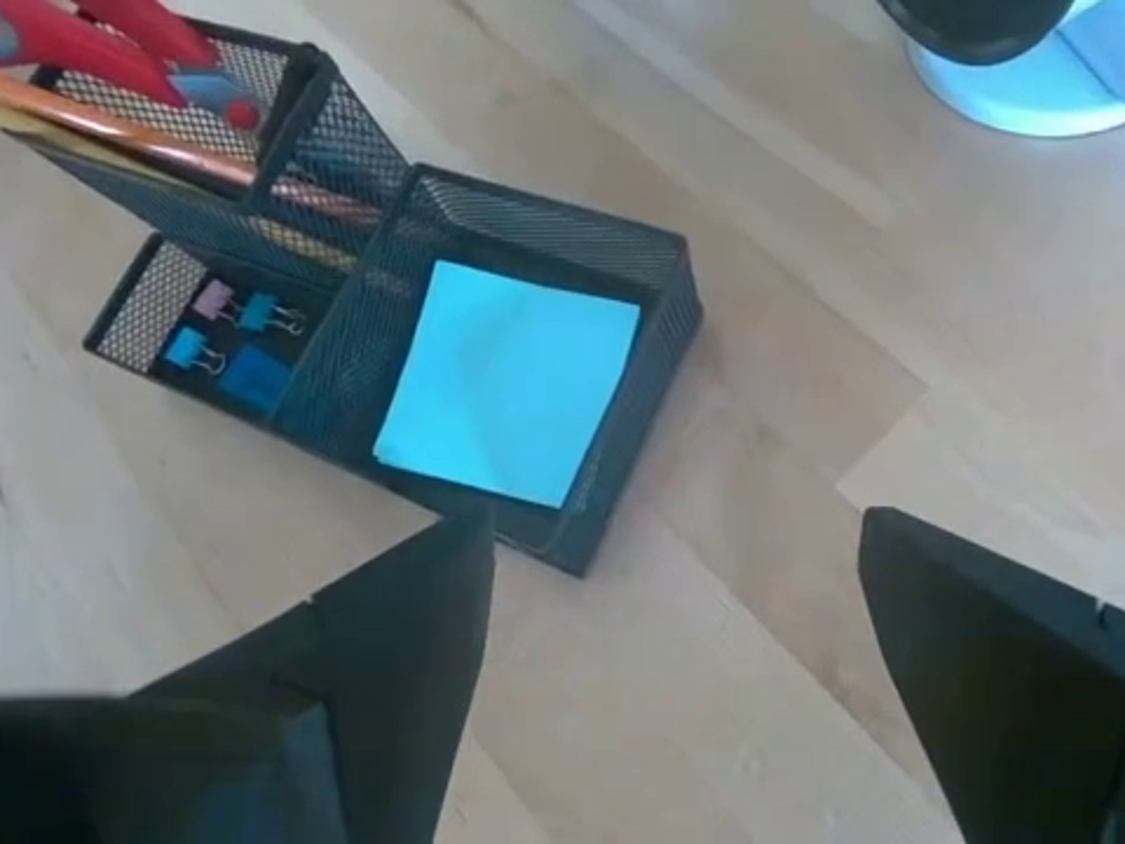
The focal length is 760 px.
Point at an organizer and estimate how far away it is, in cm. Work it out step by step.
Position in the image: (242, 237)
Edges: (265, 427), (393, 148)
Size in the image = √((393 - 265)² + (427 - 148)²) = 307 px
Actual size ≈ 10.1 cm
Distance from the camera = focal length × actual size / size in the image = 760 × 10.1 / 307 = 25.0 cm
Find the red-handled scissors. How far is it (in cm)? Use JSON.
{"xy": [160, 62], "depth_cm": 23.7}
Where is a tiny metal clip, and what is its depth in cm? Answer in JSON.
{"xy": [186, 352], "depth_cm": 30.9}
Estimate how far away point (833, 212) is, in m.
0.279
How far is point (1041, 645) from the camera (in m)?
0.069
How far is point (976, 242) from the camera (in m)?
0.264
